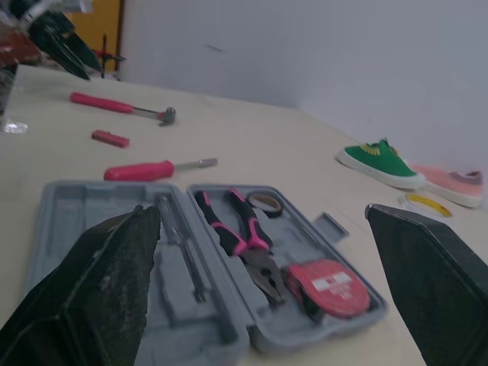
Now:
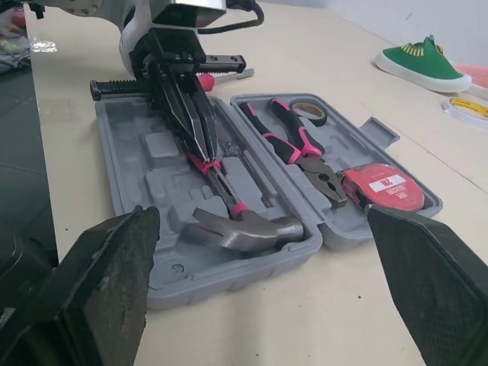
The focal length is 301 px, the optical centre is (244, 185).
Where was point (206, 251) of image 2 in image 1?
hidden
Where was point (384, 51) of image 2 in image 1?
[345, 148]
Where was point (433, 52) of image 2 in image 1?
[388, 153]
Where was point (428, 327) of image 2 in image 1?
on the gripper
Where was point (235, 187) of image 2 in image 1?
[169, 279]
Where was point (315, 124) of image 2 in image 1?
[269, 216]
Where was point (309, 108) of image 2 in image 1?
[267, 200]
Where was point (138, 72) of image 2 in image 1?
moved
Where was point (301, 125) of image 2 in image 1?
[253, 216]
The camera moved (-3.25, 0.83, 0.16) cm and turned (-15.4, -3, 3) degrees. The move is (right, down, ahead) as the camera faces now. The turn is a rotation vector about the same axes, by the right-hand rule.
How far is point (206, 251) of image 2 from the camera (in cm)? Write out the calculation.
Match in image 1: hidden, so can't triangulate
Estimated depth ≈ 18.1 cm
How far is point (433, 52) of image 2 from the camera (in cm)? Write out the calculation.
Match in image 1: (388, 153)
Lens distortion: small
Without the rotation = (388, 153) rotated by (15.4, 3, -3) degrees = (415, 55)
Parallax in x = 415 - 433 = -18 px
Pixels from centre = 415 - 244 = 171 px
Depth = (focal length × move right - pixels from centre × move ahead) / parallax = (301 × (-3.25) - 171 × 0.16) / (-18) = (-978.25 - 27.36) / (-18) = -1005.61 / (-18) = 55.9 cm
